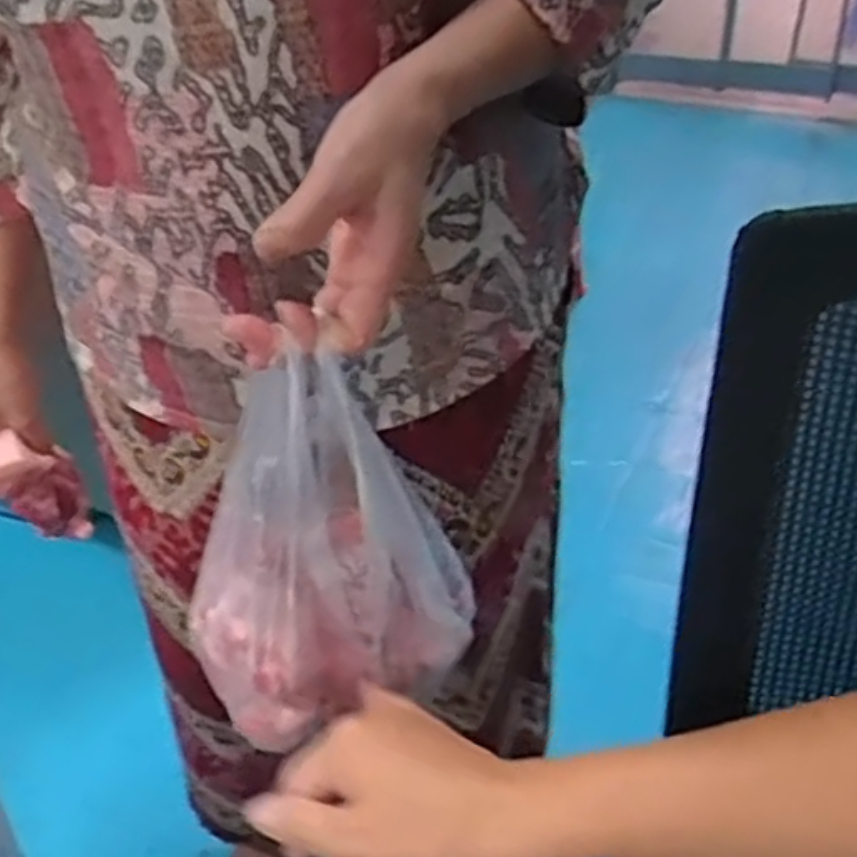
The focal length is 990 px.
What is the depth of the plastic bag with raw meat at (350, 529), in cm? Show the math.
Edges: (249, 376), (426, 700)
Real size ≈ 20.2 cm
Size in the image = √((426 − 249)² + (700 − 376)²) = 369 px
Depth = focal length × real size ÷ size in the image = 990 × 20.2 ÷ 369 = 54.2 cm
